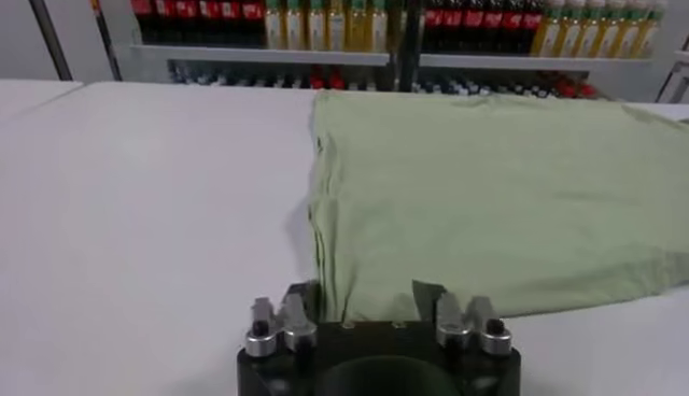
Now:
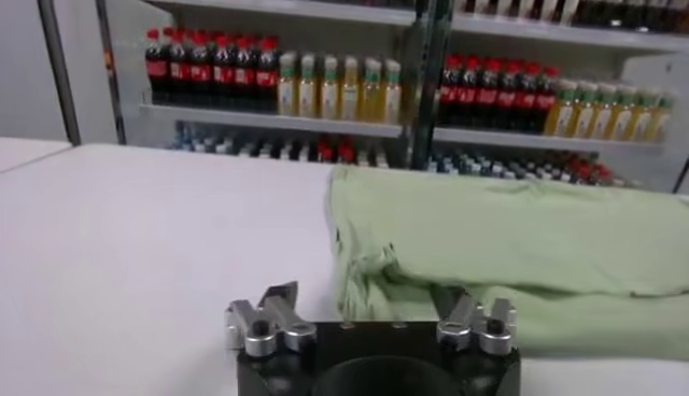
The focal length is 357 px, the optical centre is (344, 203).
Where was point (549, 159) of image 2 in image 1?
[537, 81]
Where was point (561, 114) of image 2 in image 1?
[548, 33]
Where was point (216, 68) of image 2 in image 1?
[202, 2]
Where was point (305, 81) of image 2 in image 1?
[291, 12]
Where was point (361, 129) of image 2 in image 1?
[349, 59]
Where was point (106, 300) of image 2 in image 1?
[145, 191]
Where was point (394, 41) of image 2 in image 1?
out of view
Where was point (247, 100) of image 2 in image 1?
[235, 35]
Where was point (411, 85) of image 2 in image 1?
[397, 11]
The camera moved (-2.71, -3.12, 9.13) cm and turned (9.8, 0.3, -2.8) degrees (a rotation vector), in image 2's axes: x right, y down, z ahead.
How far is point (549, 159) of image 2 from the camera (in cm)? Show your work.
Match in image 1: (537, 81)
Lens distortion: small
Corrected for the turn = (537, 81) rotated by (-9.8, -0.3, 2.8) degrees = (531, 155)
Parallax in x = 531 - 549 = -18 px
Pixels from centre = 531 - 344 = 187 px
Depth = (focal length · move right - pixels from centre · move ahead) / parallax = (357 · (-2.71) - 187 · 9.13) / (-18) = (-967.47 - 1707.31) / (-18) = -2674.78 / (-18) = 148.6 cm
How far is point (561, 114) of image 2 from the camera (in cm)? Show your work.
Match in image 1: (548, 33)
Lens distortion: small
Corrected for the turn = (548, 33) rotated by (-9.8, -0.3, 2.8) degrees = (539, 112)
Parallax in x = 539 - 561 = -22 px
Pixels from centre = 539 - 344 = 195 px
Depth = (focal length · move right - pixels from centre · move ahead) / parallax = (357 · (-2.71) - 195 · 9.13) / (-22) = (-967.47 - 1780.35) / (-22) = -2747.82 / (-22) = 124.9 cm
